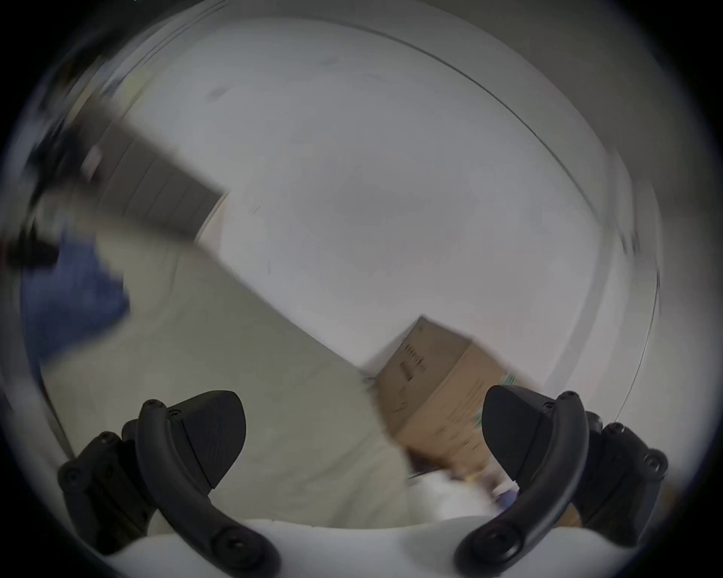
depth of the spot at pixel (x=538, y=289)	4.3 ft
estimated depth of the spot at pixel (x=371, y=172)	4.1 ft
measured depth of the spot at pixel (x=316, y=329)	4.1 ft
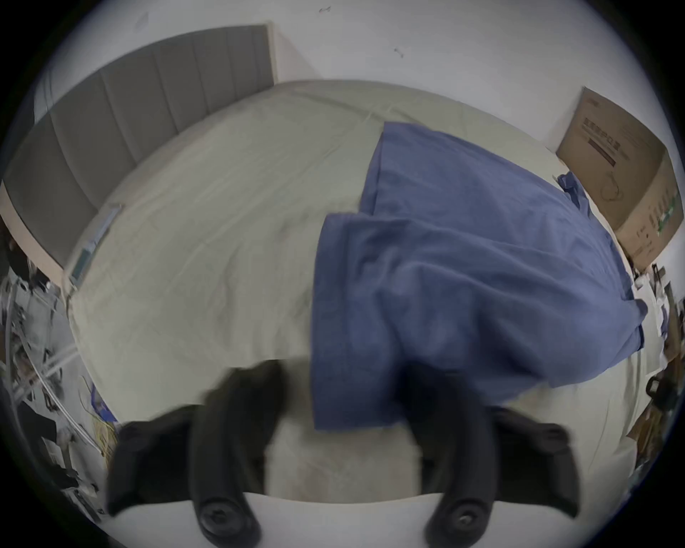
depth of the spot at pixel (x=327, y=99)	1.3 ft
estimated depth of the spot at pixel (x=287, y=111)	1.1 ft
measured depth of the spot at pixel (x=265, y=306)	0.4 ft
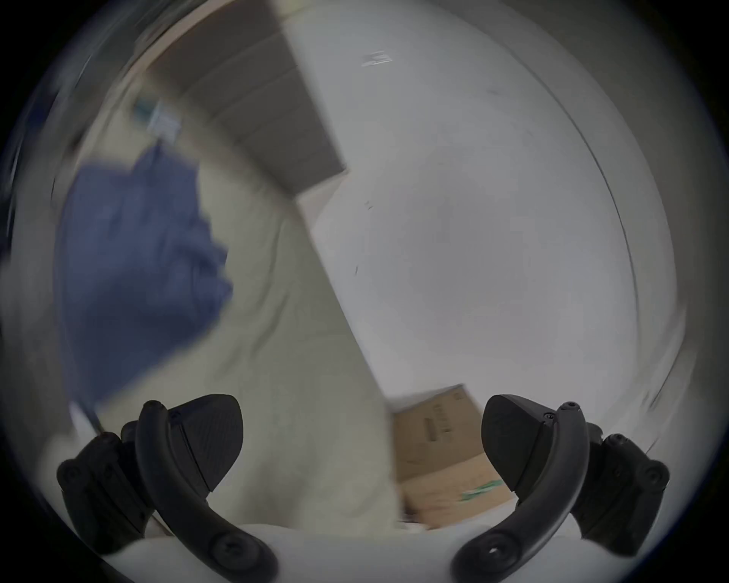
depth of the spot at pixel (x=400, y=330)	4.1 ft
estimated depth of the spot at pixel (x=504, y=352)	3.9 ft
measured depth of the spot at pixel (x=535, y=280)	3.8 ft
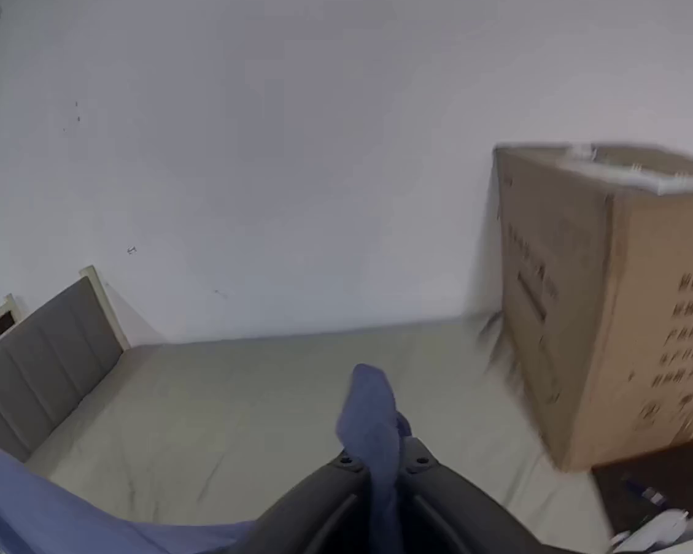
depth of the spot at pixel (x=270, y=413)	2.7 ft
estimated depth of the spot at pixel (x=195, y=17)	2.7 ft
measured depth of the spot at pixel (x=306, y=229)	3.4 ft
